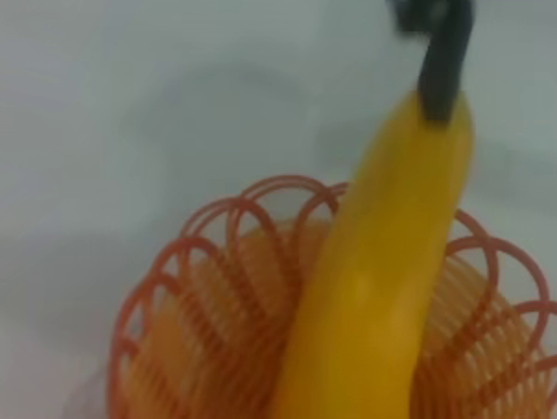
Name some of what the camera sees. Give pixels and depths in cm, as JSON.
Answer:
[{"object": "basket", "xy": [187, 407], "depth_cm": 31.4}]

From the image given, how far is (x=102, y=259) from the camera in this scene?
1.306 ft

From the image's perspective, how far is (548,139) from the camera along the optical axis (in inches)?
21.74

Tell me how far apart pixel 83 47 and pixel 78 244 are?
167mm

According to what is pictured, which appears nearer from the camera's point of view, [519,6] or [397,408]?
[397,408]

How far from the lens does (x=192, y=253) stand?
35.7 cm

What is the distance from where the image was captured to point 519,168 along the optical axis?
0.519 m

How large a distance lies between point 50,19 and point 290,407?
0.334 meters

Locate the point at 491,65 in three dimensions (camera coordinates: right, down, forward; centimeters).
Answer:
(11.8, -8.0, 62.0)

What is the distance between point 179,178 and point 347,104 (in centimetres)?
12.0

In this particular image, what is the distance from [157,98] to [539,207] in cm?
17.7

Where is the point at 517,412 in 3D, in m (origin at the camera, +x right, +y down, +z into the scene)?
(0.069, 0.058, 0.328)

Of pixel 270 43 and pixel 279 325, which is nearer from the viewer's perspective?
pixel 279 325

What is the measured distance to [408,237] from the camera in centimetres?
31.2

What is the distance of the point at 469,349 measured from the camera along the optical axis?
361 millimetres

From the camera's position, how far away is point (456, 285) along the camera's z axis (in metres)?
0.373

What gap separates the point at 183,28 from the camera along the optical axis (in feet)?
1.912

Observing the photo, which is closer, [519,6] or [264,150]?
[264,150]
